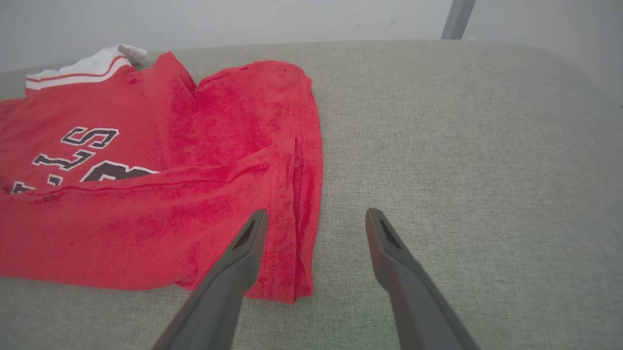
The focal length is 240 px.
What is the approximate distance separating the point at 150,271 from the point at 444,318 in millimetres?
178

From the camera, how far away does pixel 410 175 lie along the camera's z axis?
0.191 meters

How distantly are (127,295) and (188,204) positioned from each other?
0.072m

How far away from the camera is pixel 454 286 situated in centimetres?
14.7

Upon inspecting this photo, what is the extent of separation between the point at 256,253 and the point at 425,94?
9.57 inches

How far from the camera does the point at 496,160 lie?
0.196m

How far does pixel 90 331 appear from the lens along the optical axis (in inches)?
5.97

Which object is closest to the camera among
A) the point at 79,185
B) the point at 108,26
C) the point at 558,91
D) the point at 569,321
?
the point at 569,321

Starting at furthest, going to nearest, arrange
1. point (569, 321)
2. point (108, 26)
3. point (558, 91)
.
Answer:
point (108, 26) → point (558, 91) → point (569, 321)

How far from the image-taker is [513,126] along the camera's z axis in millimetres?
220

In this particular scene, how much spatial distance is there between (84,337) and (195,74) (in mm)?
278

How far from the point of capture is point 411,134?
21.6 cm

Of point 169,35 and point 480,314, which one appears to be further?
point 169,35

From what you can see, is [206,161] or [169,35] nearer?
[206,161]

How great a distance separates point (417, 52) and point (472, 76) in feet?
0.254

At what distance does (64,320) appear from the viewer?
156 mm

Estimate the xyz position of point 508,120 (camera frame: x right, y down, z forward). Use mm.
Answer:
(188, -51, 224)

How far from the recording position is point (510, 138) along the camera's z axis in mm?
210

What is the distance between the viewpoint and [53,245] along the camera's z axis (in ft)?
0.566

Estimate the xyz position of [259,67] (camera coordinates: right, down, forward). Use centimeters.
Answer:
(-4.8, -9.9, 22.3)

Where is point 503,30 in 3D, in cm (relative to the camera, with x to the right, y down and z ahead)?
(42.6, -31.7, 51.1)

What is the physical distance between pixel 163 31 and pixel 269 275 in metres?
0.583
